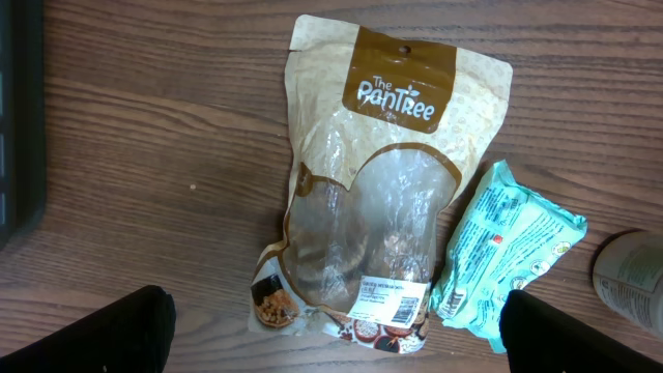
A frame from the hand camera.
If the gripper moved left, as seen from its wrist camera, would that carry it toward the teal packet near (516, 232)?
=> no
If the image were rotated 180 degrees, which side of the bottle near (627, 276) would the teal packet near (516, 232) be on, left or right?
=> right
In photo terms, if a rope tied to the bottle near (627, 276) is pulled leftwards, does the bottle near (627, 276) move away from the centre or toward the centre?
=> toward the centre
